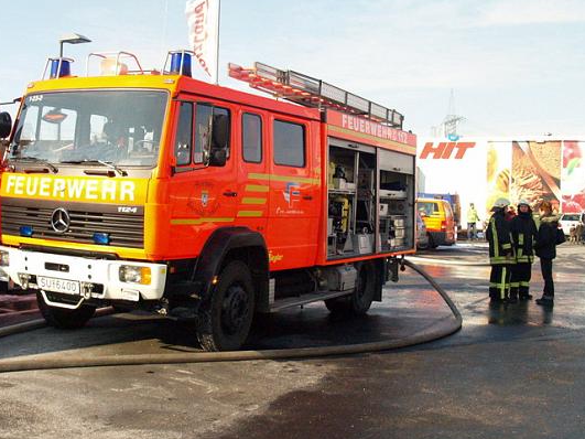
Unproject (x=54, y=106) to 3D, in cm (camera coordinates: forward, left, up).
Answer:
(729, 242, 115)

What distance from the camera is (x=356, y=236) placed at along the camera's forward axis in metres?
10.1

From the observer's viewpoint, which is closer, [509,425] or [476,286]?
[509,425]

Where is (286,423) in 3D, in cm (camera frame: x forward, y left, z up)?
(527, 4, -149)

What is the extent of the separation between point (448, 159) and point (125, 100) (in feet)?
121

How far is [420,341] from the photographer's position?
331 inches

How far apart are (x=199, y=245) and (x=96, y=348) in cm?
168

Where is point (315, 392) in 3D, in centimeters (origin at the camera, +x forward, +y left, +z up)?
(616, -20, -147)

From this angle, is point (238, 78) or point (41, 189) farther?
point (238, 78)

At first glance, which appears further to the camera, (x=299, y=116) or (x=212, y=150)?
(x=299, y=116)

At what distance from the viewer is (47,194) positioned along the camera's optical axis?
6.90 meters

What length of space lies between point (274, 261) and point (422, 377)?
86.2 inches

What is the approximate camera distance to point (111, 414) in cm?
532

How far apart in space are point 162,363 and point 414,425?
261cm

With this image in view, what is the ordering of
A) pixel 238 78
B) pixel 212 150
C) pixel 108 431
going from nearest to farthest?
pixel 108 431, pixel 212 150, pixel 238 78

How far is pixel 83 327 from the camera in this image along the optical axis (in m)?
8.66

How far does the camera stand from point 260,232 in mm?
7801

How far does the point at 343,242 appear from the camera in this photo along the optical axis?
9790mm

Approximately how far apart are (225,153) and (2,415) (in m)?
3.14

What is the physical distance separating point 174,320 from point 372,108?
430 cm

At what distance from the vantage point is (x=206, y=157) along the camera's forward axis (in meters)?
6.88

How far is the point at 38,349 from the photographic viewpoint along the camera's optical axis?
24.1 feet

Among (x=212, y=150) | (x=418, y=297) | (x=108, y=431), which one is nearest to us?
(x=108, y=431)
